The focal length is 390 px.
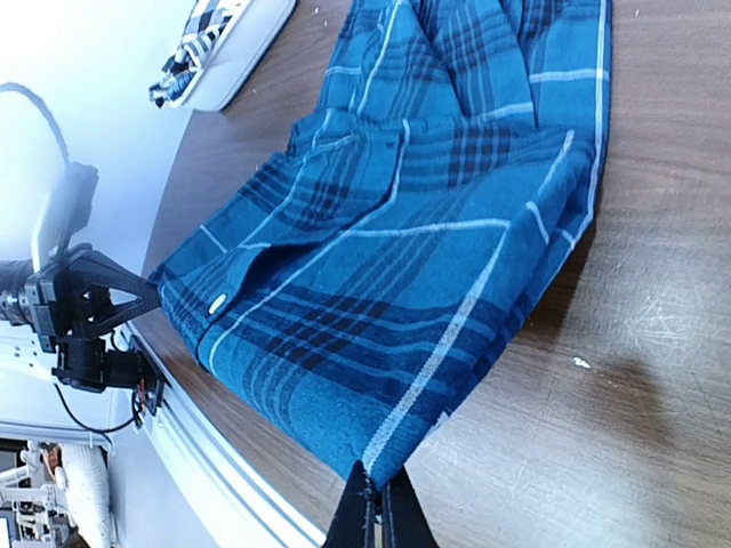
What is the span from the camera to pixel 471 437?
19.7 cm

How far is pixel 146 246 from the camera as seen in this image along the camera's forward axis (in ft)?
2.265

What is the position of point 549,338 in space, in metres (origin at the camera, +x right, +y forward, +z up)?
(0.091, 0.182, -0.034)

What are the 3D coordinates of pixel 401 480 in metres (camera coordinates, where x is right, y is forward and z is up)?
(0.007, 0.079, -0.047)

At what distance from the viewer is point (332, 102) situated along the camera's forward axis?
0.317 metres

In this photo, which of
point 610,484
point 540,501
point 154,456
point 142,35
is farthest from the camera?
point 142,35

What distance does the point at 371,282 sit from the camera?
15.5cm

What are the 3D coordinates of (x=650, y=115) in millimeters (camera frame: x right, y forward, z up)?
(152, 161, 85)

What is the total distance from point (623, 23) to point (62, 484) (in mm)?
1156

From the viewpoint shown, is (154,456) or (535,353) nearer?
(535,353)

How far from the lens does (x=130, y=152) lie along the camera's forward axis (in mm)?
652

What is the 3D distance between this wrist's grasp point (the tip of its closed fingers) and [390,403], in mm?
21

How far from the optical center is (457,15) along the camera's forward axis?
24.6cm

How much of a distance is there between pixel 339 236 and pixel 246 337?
7.8 centimetres

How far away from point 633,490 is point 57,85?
0.930 m

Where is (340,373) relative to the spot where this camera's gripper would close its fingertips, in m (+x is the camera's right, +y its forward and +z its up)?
(-0.011, 0.025, 0.023)

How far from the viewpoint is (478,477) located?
0.616ft

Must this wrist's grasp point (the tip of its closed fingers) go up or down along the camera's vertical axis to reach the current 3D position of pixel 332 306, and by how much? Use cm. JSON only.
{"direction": "up", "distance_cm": 4.1}

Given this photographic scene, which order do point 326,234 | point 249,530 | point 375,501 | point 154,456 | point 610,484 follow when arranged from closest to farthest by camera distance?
point 375,501
point 610,484
point 326,234
point 249,530
point 154,456

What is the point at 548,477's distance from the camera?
163 millimetres

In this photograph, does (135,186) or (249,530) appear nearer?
(249,530)

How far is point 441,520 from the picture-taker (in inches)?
7.62

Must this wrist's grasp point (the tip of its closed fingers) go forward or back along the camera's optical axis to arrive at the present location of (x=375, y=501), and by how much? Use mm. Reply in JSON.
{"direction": "back", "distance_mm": 17}

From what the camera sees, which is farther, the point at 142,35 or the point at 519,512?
the point at 142,35

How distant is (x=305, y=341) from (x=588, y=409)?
0.451ft

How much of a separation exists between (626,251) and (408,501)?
0.161 metres

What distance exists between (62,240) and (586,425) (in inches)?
15.10
